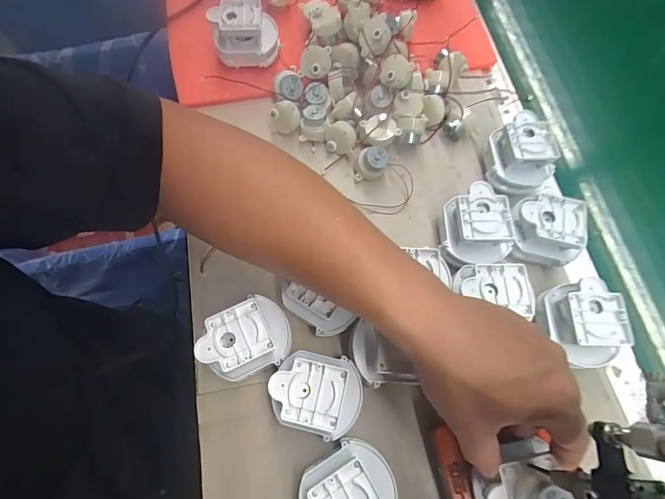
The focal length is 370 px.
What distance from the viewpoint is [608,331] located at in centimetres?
28.9

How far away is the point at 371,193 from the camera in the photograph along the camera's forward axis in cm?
38.4

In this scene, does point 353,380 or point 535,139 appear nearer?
point 353,380

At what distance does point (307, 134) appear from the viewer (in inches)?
15.47

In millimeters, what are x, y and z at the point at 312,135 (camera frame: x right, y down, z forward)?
(-22, -123, 393)

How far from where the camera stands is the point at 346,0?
17.31 inches

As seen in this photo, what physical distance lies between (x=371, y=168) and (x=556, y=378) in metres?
0.243

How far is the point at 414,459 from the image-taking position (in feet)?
1.019

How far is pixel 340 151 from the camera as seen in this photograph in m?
0.390

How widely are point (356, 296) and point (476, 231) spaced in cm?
15.8

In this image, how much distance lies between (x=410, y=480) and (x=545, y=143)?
329mm

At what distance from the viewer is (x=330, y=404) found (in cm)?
26.9

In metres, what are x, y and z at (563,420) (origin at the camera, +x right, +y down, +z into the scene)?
(0.130, 0.097, 0.206)

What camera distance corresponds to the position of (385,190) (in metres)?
0.384

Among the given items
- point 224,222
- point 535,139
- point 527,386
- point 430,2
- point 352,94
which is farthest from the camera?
point 430,2

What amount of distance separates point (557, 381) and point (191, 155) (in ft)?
0.845

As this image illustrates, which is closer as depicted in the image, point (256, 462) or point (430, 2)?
point (256, 462)

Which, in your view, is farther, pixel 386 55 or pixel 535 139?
pixel 386 55

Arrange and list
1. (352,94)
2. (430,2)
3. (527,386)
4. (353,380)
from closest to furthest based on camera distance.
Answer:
(527,386) → (353,380) → (352,94) → (430,2)

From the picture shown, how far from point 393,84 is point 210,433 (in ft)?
1.229

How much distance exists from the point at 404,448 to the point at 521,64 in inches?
17.94

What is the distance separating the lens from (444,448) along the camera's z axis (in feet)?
0.919

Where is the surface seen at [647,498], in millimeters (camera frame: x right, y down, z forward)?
(139, 110, 162)
